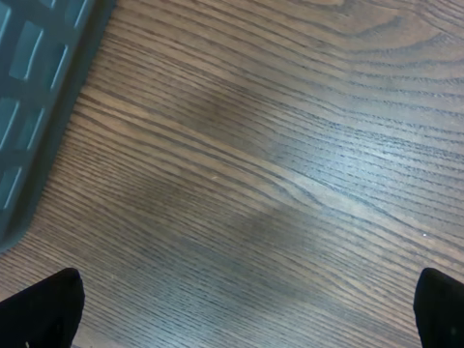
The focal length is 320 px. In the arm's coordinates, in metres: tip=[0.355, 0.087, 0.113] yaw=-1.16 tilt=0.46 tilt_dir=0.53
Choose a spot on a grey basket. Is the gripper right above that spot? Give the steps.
Grey basket: at (15, 44)
Going straight down, the gripper lands at: (253, 224)
Offset right in the picture ≈ -0.103 m
Offset up in the picture ≈ 0.090 m
Picture right, in the arm's axes = (cos(yaw), sin(yaw)) = (cos(-1.16), sin(-1.16)) = (0.399, -0.917)
Picture up, in the arm's axes = (-sin(yaw), cos(yaw)) = (0.917, 0.399)
Move = offset right × picture right + offset up × picture up = -0.103 × (0.399, -0.917) + 0.090 × (0.917, 0.399) = (0.041, 0.130) m
Goal = tip + move = (0.355, 0.087) + (0.041, 0.130) = (0.396, 0.217) m
Distance to move = √(0.041² + 0.130²) = 0.136 m
Lined up (within 0.02 m)? 0.136 ≥ 0.02, so no
